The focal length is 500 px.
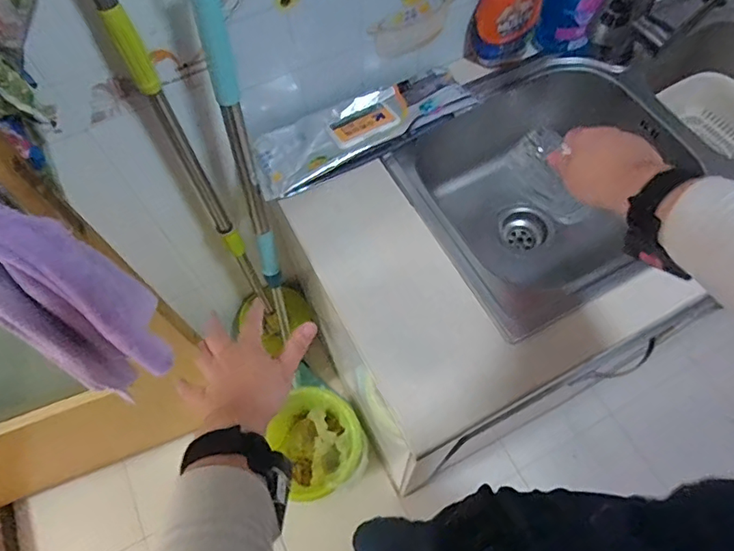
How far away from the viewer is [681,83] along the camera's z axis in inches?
38.79

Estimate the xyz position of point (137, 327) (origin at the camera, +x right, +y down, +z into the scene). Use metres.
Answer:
(-0.277, 0.062, 0.607)

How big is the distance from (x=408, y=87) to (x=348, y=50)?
0.391ft

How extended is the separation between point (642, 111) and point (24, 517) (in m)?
1.640

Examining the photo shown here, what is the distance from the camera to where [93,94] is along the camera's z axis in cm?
59.1

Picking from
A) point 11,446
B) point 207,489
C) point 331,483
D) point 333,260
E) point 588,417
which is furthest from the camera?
point 588,417

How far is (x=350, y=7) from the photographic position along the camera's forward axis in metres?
0.658

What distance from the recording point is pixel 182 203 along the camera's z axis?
0.813 metres

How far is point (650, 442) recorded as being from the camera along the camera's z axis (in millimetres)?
1394

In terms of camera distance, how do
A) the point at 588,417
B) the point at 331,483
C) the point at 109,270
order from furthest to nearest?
1. the point at 588,417
2. the point at 331,483
3. the point at 109,270

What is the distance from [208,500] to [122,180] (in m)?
0.525

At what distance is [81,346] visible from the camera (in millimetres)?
623

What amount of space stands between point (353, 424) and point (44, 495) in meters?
0.849

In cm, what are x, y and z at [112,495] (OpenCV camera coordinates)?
(-68.3, 58.9, 134.9)

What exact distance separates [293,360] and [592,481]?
1169 mm

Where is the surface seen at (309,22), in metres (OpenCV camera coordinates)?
(-0.075, -0.327, 0.650)

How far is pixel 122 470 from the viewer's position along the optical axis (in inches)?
53.84

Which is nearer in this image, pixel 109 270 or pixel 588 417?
pixel 109 270

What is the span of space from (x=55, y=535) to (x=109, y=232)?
969 mm

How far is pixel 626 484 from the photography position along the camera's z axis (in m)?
1.335

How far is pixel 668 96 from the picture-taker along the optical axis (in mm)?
1021

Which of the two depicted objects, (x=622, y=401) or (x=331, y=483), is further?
(x=622, y=401)

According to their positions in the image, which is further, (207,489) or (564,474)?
(564,474)
